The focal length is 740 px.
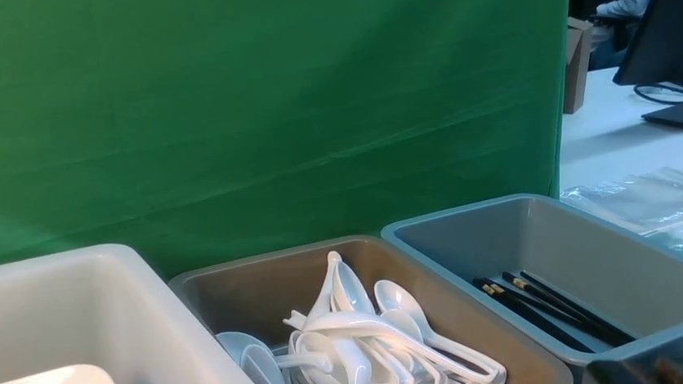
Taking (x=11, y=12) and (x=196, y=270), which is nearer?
(x=11, y=12)

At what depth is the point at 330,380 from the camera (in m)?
0.559

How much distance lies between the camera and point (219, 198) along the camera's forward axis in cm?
67.2

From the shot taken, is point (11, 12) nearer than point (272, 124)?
Yes

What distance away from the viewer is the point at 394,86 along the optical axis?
749mm

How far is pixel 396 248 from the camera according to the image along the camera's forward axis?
724 mm

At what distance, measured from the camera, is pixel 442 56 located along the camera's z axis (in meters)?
0.773

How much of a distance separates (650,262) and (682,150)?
0.711 meters

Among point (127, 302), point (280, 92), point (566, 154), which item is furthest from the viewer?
point (566, 154)

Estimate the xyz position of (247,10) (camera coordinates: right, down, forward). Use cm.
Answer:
(-7.9, -15.3, 63.3)

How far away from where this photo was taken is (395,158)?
781 mm

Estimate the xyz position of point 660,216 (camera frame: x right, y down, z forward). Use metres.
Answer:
(0.451, 0.035, 1.039)

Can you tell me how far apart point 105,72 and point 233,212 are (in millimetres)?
173

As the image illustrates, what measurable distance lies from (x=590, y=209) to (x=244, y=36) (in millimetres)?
647

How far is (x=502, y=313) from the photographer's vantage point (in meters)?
0.613

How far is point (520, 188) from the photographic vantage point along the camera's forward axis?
0.914m

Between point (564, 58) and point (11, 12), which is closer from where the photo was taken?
point (11, 12)

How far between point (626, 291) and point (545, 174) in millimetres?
219

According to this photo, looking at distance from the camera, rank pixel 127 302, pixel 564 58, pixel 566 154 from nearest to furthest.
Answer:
pixel 127 302, pixel 564 58, pixel 566 154

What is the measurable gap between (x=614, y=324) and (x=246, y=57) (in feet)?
1.517

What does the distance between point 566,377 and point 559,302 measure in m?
0.272

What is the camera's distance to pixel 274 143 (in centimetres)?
68.8

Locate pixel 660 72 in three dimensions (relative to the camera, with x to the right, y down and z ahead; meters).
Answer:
(0.590, -0.221, 1.373)
